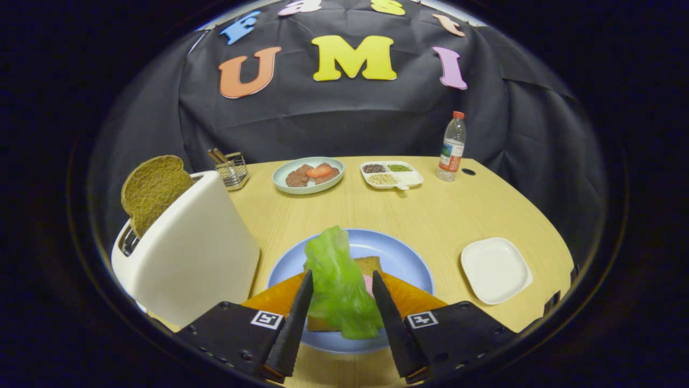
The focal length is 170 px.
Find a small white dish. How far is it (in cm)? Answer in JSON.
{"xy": [314, 160], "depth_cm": 55.5}
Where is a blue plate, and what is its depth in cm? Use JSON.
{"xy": [402, 264], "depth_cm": 21.6}
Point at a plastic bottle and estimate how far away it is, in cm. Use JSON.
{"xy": [455, 132], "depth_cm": 37.9}
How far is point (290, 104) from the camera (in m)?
0.606
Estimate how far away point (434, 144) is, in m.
0.754
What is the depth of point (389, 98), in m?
0.625
